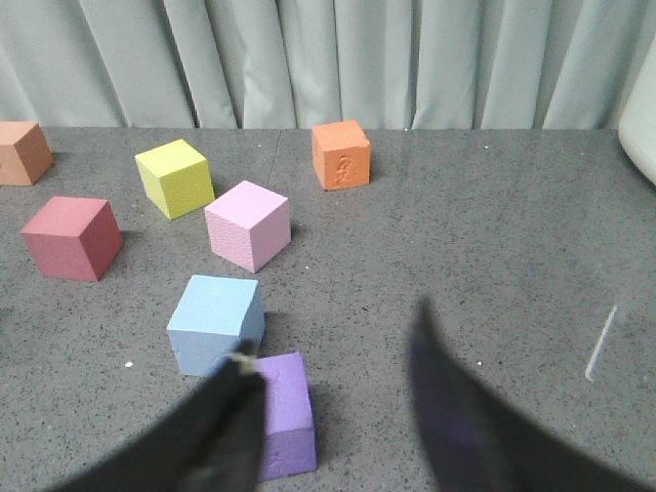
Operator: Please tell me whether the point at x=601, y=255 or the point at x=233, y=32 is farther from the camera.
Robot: The point at x=233, y=32.
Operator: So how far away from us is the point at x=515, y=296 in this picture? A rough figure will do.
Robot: Approx. 490 millimeters.
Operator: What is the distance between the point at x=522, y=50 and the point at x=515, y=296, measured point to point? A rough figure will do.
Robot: Approx. 359 millimeters.
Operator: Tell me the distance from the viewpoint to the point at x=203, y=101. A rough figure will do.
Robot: Approx. 740 millimeters.
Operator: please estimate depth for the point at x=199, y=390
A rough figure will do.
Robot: Approx. 90 millimeters.
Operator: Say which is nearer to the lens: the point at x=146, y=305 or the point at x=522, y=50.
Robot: The point at x=146, y=305.
